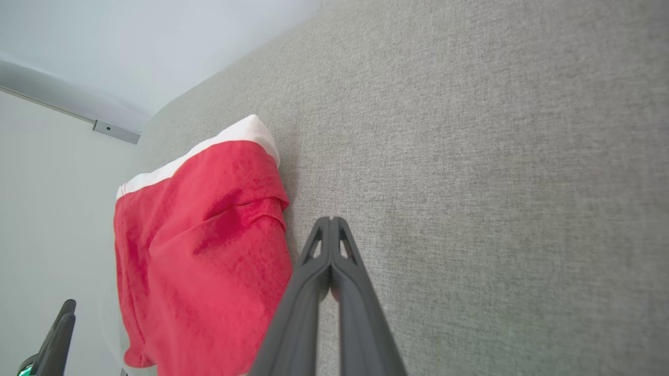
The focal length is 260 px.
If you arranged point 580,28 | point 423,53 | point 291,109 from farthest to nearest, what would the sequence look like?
point 291,109, point 423,53, point 580,28

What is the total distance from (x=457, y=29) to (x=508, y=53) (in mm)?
41

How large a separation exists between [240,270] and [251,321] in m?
0.03

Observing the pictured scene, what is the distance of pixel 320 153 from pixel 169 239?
118mm

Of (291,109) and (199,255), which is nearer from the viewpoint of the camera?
(199,255)

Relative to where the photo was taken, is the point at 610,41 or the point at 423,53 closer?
the point at 610,41

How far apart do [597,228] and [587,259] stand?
13 millimetres

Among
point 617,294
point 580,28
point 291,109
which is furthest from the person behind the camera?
point 291,109

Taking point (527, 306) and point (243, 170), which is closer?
point (527, 306)

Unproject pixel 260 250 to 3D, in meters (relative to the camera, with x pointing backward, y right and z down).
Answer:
(-0.155, -0.043, 0.038)

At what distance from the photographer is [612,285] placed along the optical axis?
0.09 m

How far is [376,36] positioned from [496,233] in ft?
0.56

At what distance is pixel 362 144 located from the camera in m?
0.17

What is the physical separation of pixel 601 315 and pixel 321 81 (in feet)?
0.73

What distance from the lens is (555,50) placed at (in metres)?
0.13

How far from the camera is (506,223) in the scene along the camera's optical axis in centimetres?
11.7

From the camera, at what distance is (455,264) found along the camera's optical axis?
0.12 m

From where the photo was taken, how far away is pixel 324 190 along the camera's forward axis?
18.2 cm

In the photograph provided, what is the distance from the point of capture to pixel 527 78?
0.427ft

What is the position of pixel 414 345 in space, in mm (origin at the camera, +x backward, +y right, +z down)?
(-125, 40, 78)

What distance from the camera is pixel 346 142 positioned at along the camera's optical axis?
18.4cm

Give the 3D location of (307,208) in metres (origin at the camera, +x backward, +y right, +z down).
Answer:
(-0.186, -0.018, 0.015)

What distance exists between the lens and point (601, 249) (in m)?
0.10
